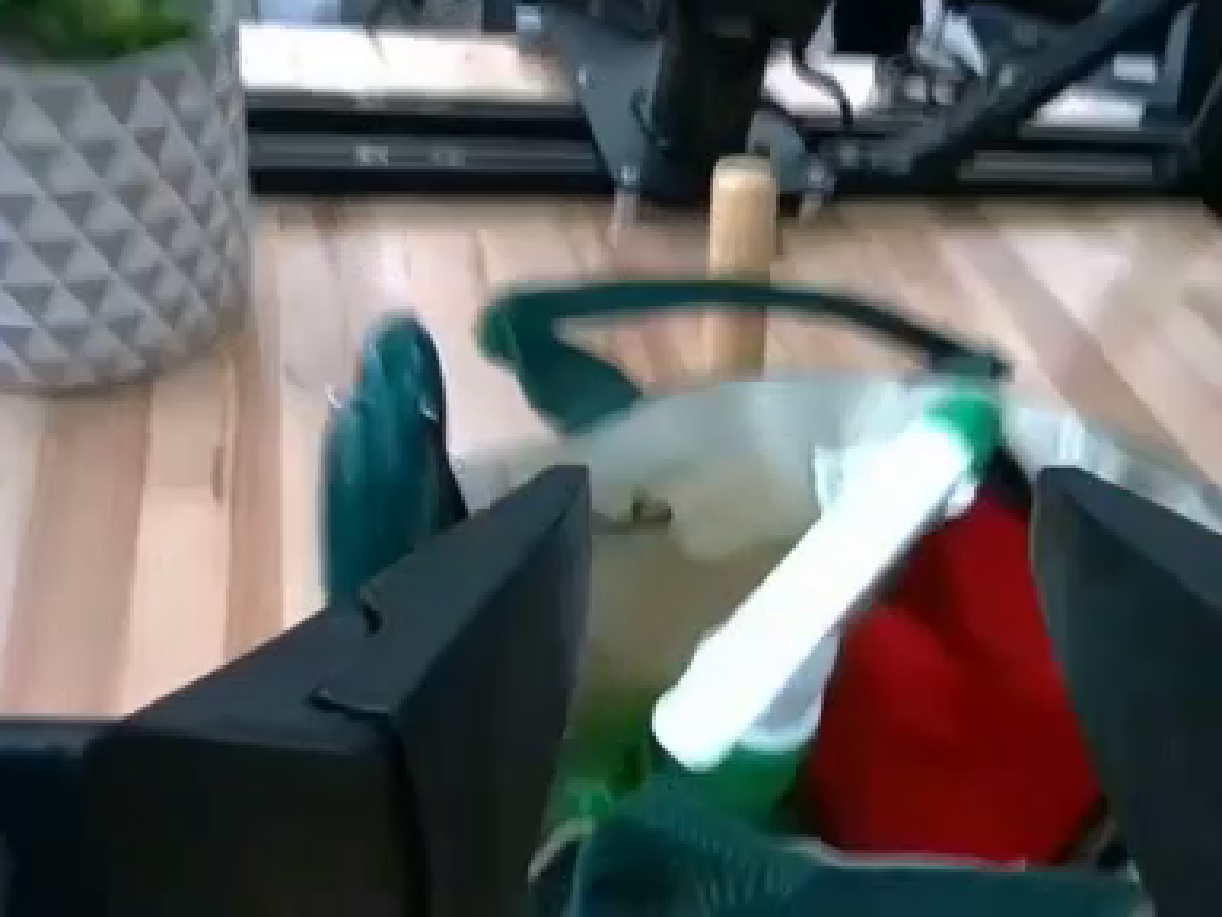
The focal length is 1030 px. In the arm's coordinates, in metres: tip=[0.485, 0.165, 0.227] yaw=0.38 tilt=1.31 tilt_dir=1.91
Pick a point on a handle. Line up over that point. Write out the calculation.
Handle: pixel (580, 390)
Going straight down, the gripper lands at: (730, 869)
Gap right in the picture ≈ -0.034 m
Gap up in the picture ≈ 0.106 m
Picture right, in the arm's axes = (cos(yaw), sin(yaw)) = (cos(0.38), sin(0.38)) = (0.929, 0.371)
Picture up, in the arm's axes = (-sin(yaw), cos(yaw)) = (-0.371, 0.929)
Move = gap right × picture right + gap up × picture up = -0.034 × (0.929, 0.371) + 0.106 × (-0.371, 0.929) = (-0.071, 0.086) m
Target = tip + move = (0.485, 0.165) + (-0.071, 0.086) = (0.414, 0.251) m
Distance to move = √((-0.071)² + 0.086²) = 0.112 m
Lined up to begin with (within 0.02 m)? 0.112 ≥ 0.02, so no
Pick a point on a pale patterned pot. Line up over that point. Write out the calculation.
Pale patterned pot: pixel (36, 183)
Going straight down, the gripper lands at: (730, 869)
Gap right in the picture ≈ -0.215 m
Gap up in the picture ≈ 0.214 m
Picture right, in the arm's axes = (cos(yaw), sin(yaw)) = (cos(0.38), sin(0.38)) = (0.929, 0.371)
Picture up, in the arm's axes = (-sin(yaw), cos(yaw)) = (-0.371, 0.929)
Move = gap right × picture right + gap up × picture up = -0.215 × (0.929, 0.371) + 0.214 × (-0.371, 0.929) = (-0.279, 0.119) m
Target = tip + move = (0.485, 0.165) + (-0.279, 0.119) = (0.206, 0.284) m
Distance to move = √((-0.279)² + 0.119²) = 0.303 m
Lined up to begin with (within 0.02 m)? 0.303 ≥ 0.02, so no
